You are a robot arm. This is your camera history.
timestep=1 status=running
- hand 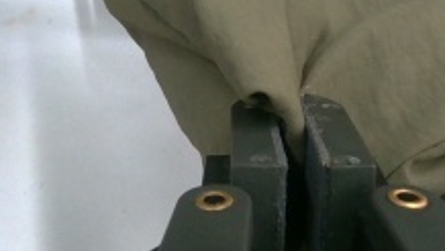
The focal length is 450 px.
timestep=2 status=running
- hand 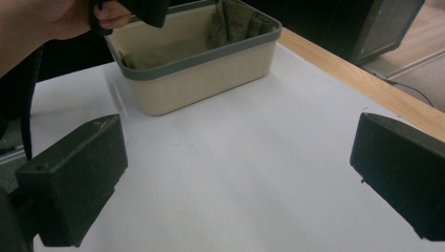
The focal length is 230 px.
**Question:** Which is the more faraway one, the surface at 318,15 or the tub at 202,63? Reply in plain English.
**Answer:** Looks like the surface at 318,15.

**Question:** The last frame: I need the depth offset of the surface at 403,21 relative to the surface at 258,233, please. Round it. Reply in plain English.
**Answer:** The surface at 403,21 sits 135 cm further back.

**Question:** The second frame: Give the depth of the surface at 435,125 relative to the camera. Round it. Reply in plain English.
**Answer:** 37 cm from the camera.

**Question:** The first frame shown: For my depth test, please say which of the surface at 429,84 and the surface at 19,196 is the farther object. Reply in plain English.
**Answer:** I'd go with the surface at 19,196.

